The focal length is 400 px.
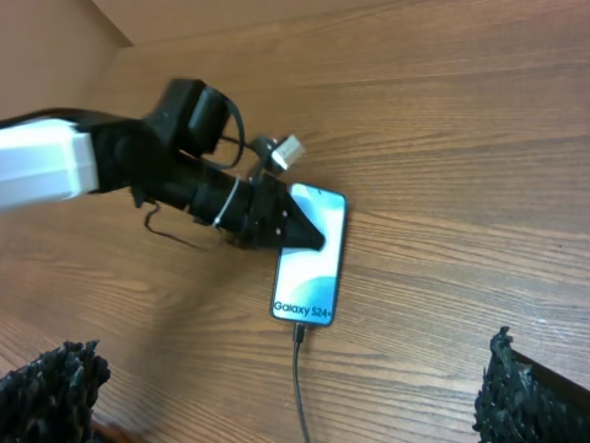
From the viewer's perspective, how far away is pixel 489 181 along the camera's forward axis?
45.4 centimetres

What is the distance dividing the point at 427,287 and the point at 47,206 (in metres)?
0.786

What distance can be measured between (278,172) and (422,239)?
0.182m

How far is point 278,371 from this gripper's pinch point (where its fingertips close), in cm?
39.7

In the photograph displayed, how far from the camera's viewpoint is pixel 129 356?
1.869 ft

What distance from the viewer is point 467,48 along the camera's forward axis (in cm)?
54.7

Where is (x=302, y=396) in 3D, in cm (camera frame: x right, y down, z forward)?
(0.9, 19.4, 44.2)

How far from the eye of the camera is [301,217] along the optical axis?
0.456 m

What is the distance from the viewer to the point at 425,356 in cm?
40.6

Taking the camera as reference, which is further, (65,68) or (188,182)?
(65,68)

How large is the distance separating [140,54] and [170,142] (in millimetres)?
701

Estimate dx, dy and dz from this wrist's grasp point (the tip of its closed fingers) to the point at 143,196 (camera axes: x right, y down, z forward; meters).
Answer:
(-0.149, -0.059, 0.295)

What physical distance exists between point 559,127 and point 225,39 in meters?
0.635

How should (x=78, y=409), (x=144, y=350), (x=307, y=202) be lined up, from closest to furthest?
(x=78, y=409) → (x=307, y=202) → (x=144, y=350)

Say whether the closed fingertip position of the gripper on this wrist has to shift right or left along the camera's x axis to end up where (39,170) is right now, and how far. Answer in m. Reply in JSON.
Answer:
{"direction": "left", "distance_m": 0.189}

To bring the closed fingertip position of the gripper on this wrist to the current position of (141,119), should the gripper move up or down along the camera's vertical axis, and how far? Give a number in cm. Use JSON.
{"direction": "up", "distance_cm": 13.5}

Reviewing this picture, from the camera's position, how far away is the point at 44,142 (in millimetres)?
292

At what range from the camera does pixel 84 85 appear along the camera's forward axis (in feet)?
3.206

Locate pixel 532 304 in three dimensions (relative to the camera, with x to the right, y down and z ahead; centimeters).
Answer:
(23.1, 8.1, 38.5)

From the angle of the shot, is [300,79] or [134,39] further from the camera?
[134,39]

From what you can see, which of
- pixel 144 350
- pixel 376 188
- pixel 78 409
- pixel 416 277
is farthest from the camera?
pixel 144 350

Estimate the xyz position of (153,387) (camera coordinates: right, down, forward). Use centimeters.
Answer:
(-19.0, 22.1, 53.1)

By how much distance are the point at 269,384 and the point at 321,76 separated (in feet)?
1.531

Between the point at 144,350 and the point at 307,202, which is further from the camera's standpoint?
the point at 144,350

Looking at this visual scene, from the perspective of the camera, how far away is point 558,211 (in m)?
0.410

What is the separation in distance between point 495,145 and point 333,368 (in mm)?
319

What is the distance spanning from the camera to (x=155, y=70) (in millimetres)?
885
